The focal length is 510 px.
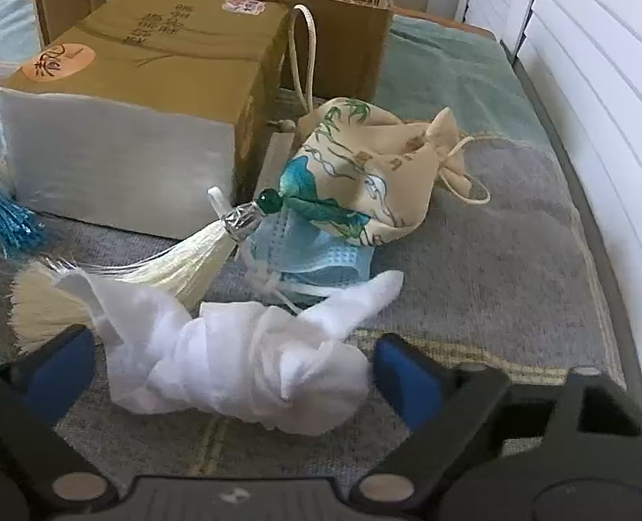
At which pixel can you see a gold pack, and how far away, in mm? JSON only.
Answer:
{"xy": [148, 87], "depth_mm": 167}

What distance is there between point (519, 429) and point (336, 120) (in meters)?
0.124

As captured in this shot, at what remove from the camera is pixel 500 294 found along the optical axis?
203mm

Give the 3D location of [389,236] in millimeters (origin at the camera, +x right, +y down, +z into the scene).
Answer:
(23, -8, 171)

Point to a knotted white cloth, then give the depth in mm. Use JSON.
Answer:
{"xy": [246, 366], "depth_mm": 127}

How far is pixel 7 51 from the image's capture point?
11.85 inches

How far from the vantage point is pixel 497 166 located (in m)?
0.266

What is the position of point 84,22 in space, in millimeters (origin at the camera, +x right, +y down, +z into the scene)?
(-106, -109, 202)

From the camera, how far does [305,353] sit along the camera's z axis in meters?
0.126

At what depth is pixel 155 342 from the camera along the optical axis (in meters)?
0.133

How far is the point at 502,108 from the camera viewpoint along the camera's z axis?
1.049ft

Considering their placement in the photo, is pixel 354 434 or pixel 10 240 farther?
pixel 10 240

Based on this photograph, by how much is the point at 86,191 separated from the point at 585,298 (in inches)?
8.54

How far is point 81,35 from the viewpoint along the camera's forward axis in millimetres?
191

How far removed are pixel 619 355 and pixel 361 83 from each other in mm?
201

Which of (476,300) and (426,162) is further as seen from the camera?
(476,300)

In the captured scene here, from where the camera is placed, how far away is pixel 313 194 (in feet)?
0.548

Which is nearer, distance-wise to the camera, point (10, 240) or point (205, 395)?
point (205, 395)

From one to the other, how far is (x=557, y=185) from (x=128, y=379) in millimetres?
240
